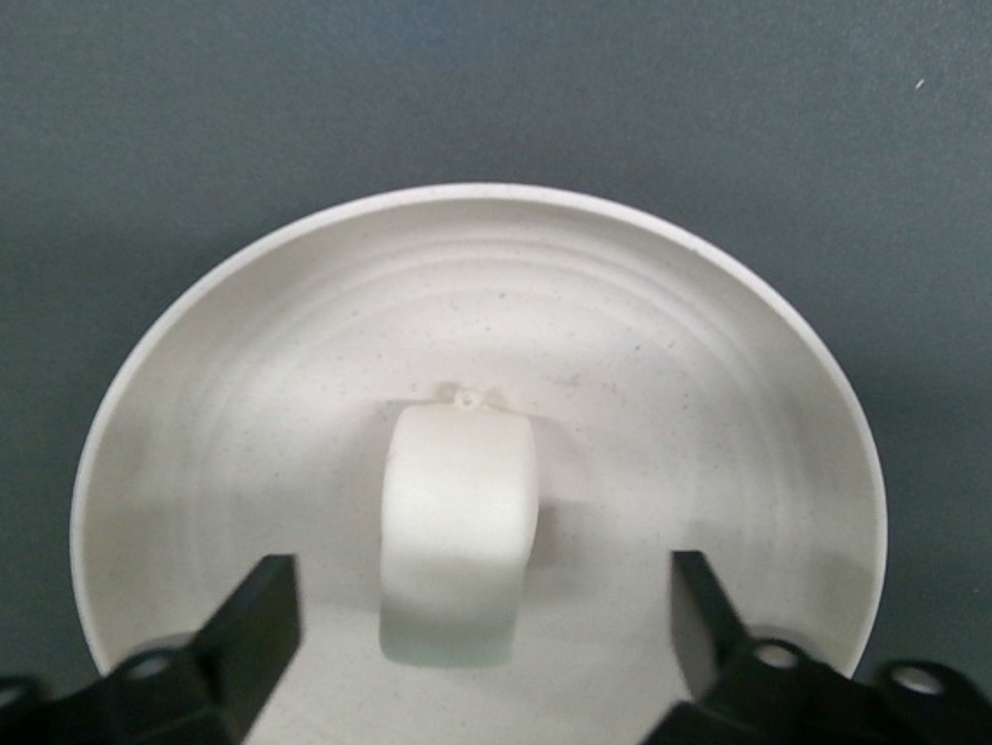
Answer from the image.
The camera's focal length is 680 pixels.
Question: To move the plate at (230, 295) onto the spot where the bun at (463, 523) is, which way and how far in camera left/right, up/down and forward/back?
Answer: 5.3 centimeters right; 5.1 centimeters down; 0.0 centimeters back

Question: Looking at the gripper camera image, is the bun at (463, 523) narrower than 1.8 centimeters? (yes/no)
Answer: No

